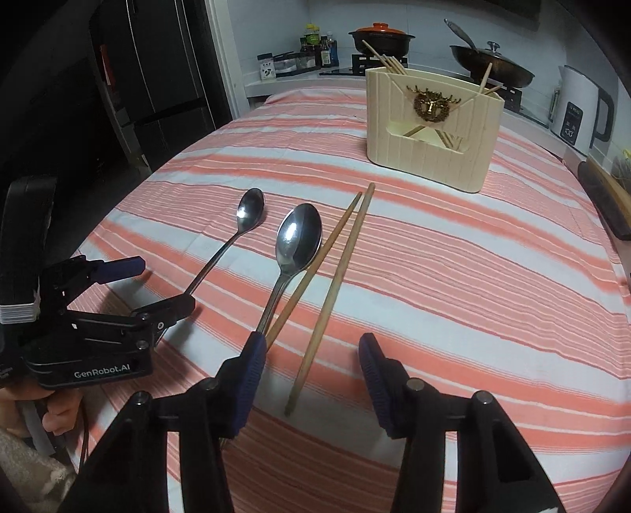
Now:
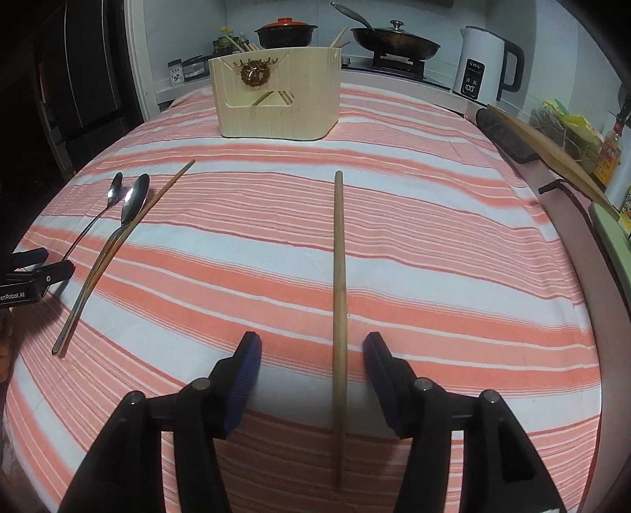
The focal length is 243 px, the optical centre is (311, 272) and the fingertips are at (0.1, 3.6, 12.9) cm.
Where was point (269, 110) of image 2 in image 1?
[438, 151]
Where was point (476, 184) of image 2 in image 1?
[593, 265]
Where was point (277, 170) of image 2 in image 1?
[464, 236]
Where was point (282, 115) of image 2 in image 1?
[452, 161]
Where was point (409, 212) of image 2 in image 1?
[561, 300]
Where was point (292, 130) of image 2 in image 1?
[458, 179]
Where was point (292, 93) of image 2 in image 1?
[465, 140]
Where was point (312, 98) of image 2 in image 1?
[484, 151]
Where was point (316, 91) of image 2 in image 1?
[487, 144]
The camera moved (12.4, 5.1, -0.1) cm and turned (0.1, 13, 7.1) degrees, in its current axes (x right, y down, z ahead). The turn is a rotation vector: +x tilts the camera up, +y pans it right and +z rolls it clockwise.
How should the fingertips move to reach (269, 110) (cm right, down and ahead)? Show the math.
Match in image 1: (438, 151)
Lens distortion: too large to triangulate
Estimated depth ≈ 24.7 cm
Right of the camera ≈ -5.2 cm
Down from the camera ≈ -19.9 cm
Offset = (right, down, depth) - fingertips = (-5.2, -19.9, 24.7) - (0.1, 3.6, 12.9) = (-5.3, -23.5, 11.8) cm
If I closed now, would that point be between the fingertips? no
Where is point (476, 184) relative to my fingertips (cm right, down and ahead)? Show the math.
Match in image 1: (593, 265)
Lens distortion: noticeable, but triangulation still works here
With the camera's turn undone = (593, 265) rotated by (-0.1, -13, -7.1) degrees = (487, 242)
Shift in y = 242 - 184 = 58 px
Pixels from centre = 242 - 272 = -30 px
Depth = (focal length * move down - pixels from centre * move ahead) / shift = (243 * 5.1 - (-30) * (-0.1)) / 58 = (1239.3 - 3) / 58 = 1236.3 / 58 = 21.3 cm
Right of the camera ≈ 18.6 cm
Down from the camera ≈ -10.0 cm
Offset = (right, down, depth) - fingertips = (18.6, -10.0, 21.3) - (0.1, 3.6, 12.9) = (18.5, -13.6, 8.4) cm
If I closed now, would that point be between the fingertips? no
